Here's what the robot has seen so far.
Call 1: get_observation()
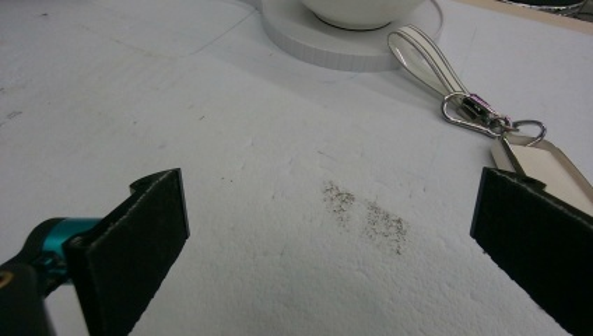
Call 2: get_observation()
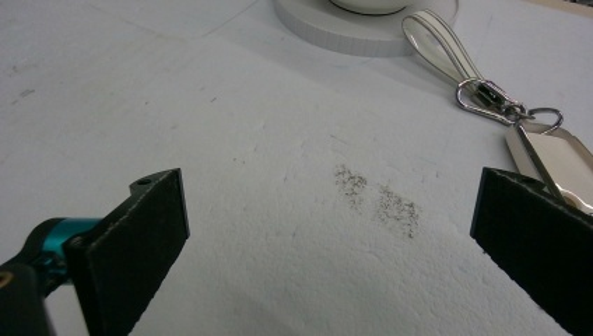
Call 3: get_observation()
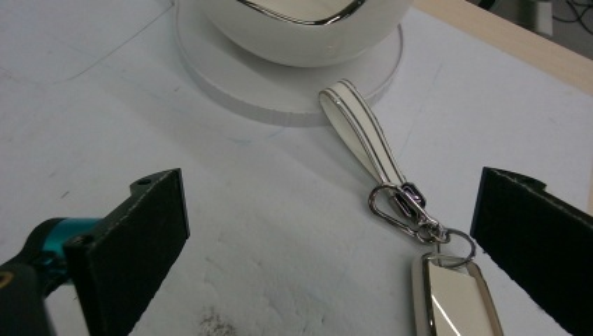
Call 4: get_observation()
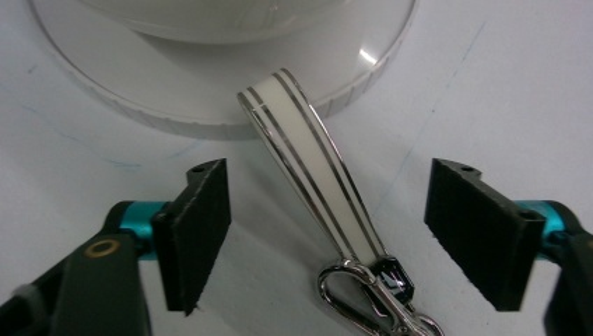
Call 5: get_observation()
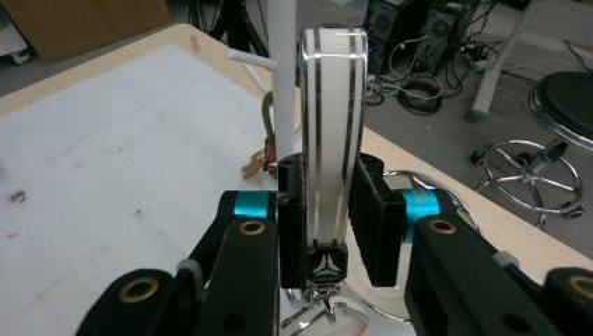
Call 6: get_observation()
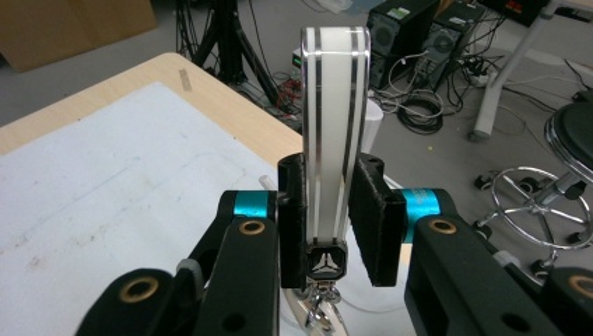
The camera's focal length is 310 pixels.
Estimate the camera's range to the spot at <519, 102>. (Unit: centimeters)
152.6 centimetres
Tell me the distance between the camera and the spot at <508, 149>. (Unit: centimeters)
132.4 centimetres
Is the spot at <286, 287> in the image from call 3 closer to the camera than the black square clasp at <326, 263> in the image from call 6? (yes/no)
no
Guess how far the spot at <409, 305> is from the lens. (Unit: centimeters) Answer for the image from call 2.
13.2 centimetres
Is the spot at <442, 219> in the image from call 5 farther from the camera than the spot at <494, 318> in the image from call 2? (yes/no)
no
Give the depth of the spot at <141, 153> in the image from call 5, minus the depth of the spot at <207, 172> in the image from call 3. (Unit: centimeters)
24.8 centimetres
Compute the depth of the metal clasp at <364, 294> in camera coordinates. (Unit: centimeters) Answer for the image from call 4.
10.1 centimetres
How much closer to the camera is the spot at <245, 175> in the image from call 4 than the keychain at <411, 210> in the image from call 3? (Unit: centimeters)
5.3 centimetres
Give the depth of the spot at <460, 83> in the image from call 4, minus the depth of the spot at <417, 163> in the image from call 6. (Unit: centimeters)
-111.9 centimetres
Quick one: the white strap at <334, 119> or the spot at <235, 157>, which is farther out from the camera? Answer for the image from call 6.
the spot at <235, 157>
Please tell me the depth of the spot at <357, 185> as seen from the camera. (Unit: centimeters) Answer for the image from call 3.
18.4 centimetres
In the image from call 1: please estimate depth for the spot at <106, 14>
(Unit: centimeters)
29.0 centimetres
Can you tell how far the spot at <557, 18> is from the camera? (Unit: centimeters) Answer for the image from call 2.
28.6 centimetres
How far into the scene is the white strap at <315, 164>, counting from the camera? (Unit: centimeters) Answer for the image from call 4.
9.2 centimetres
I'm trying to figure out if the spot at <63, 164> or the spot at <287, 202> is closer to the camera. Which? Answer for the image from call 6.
the spot at <287, 202>
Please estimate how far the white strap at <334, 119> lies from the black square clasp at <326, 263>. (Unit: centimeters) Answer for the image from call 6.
5.7 centimetres
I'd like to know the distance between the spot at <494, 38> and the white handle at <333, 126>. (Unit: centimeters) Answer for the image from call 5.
220.7 centimetres
